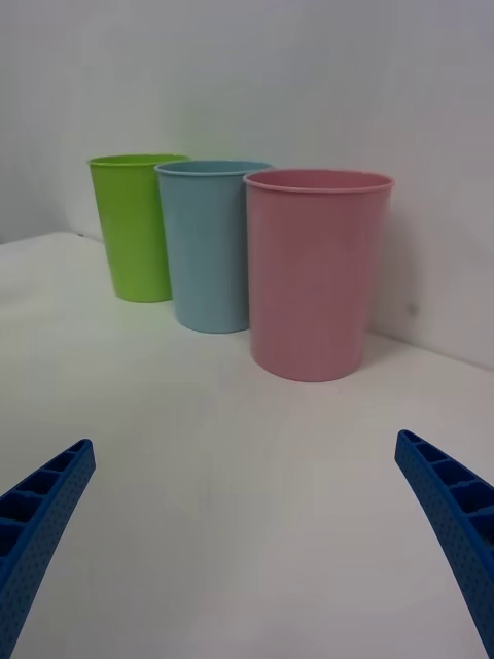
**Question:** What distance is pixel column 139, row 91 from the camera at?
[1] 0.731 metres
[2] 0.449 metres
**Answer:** [1] 0.731 metres

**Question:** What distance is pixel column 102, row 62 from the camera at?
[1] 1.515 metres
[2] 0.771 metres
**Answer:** [2] 0.771 metres

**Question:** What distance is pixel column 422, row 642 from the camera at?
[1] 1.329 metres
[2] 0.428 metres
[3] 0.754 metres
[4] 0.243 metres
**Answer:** [4] 0.243 metres

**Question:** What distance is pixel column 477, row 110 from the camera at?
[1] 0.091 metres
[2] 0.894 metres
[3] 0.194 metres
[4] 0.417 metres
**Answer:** [4] 0.417 metres

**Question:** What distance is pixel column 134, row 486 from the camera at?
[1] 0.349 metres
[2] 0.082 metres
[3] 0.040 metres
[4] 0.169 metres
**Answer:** [1] 0.349 metres

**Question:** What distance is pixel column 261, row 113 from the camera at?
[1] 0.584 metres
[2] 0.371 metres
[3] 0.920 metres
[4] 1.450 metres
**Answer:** [1] 0.584 metres

